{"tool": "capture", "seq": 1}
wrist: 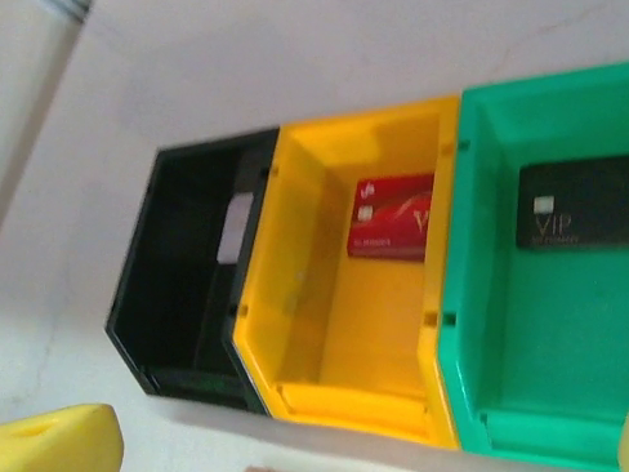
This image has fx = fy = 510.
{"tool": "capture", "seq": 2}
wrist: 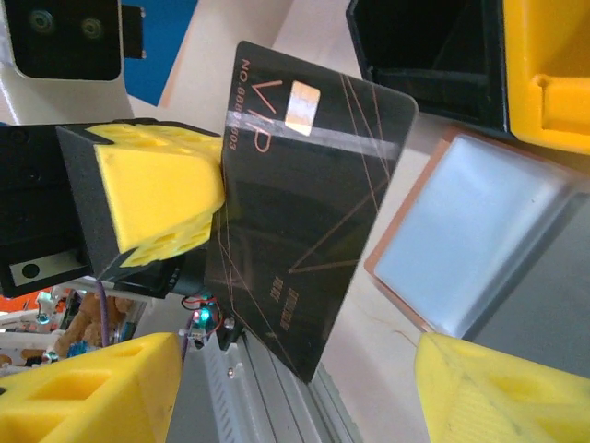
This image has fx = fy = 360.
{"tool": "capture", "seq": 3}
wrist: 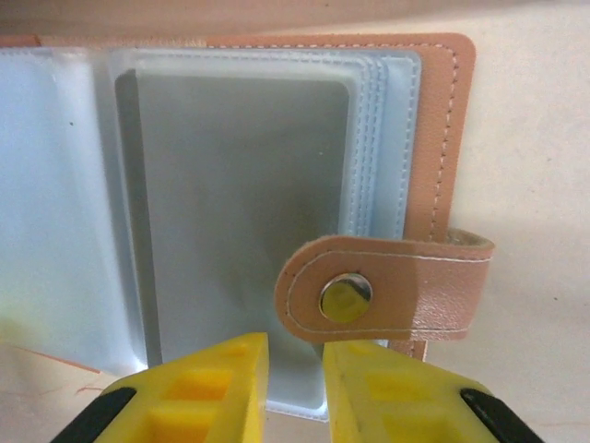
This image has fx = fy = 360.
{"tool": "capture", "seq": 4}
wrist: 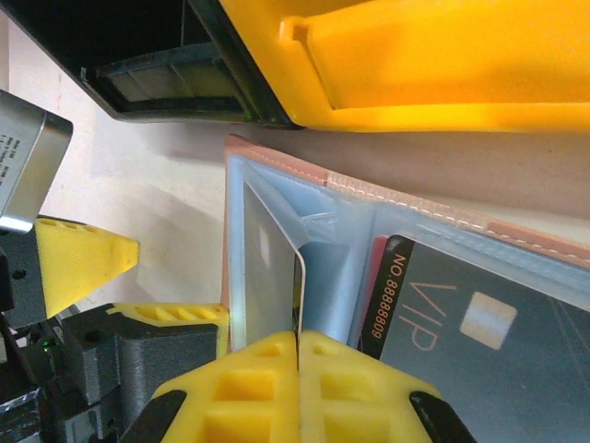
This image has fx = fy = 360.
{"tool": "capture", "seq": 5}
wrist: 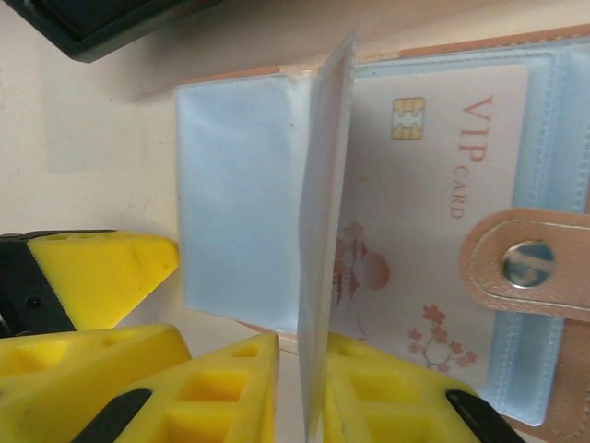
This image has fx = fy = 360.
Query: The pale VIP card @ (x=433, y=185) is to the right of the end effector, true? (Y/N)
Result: Y
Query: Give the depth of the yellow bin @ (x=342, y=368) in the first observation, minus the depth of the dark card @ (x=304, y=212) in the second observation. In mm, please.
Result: 240 millimetres
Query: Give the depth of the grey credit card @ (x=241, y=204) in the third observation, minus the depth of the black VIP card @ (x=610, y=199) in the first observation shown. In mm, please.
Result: -192 millimetres
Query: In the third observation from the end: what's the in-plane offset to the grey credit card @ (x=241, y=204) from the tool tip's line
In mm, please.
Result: left 14 millimetres, up 38 millimetres
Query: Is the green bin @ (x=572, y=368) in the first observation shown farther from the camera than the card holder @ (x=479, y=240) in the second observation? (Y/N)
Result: Y
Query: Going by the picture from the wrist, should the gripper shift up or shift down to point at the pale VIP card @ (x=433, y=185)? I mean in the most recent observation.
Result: up
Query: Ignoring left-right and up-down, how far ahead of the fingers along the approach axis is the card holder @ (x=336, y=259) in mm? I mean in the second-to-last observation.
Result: about 25 millimetres
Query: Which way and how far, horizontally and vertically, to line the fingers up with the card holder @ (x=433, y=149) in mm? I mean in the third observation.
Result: right 29 millimetres, up 51 millimetres
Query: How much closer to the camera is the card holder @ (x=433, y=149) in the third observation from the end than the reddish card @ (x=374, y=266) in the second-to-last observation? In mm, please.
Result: 25 millimetres
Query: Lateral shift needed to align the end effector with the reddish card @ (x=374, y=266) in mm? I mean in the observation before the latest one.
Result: right 22 millimetres
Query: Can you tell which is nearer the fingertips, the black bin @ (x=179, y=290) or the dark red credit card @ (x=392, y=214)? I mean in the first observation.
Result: the dark red credit card
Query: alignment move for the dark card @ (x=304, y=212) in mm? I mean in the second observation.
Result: right 1 millimetre, up 33 millimetres
